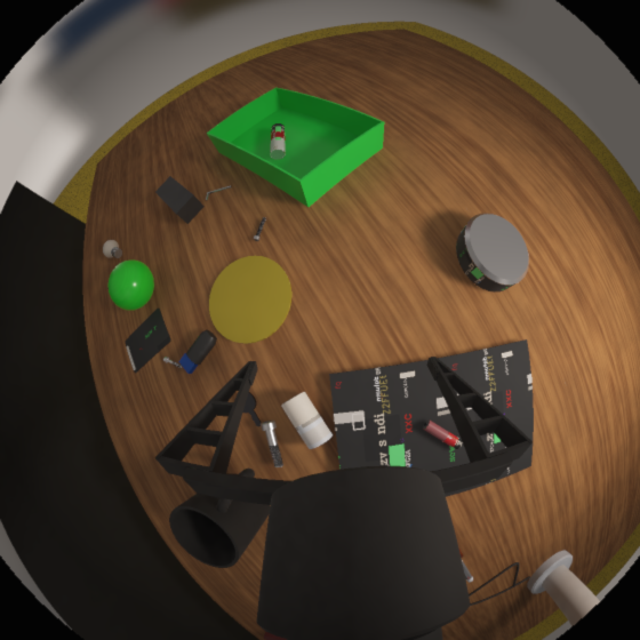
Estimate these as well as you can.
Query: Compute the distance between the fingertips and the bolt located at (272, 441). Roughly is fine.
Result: 5in
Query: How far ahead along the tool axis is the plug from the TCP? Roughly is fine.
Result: 3in
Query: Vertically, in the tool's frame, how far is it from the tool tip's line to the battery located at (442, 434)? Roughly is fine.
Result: 4in down
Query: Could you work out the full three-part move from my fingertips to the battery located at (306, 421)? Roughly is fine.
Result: 1in to the left, 3in down and 1in forward
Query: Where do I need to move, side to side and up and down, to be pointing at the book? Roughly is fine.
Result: 3in to the right and 3in down
